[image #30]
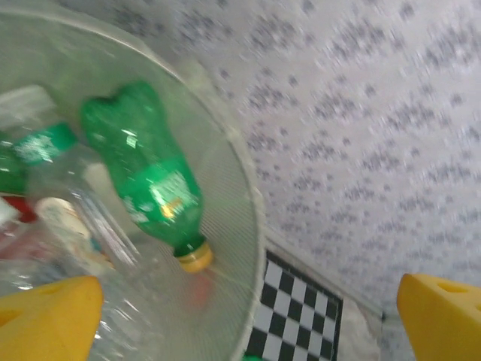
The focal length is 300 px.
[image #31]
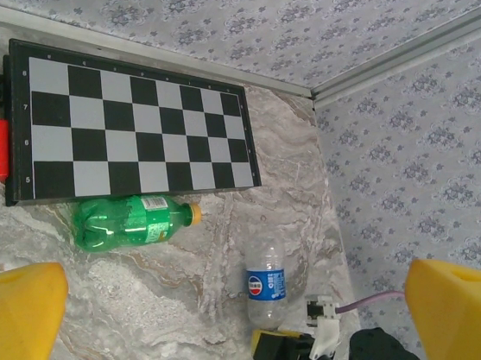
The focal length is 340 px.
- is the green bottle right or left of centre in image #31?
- Left
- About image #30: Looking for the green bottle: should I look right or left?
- Left
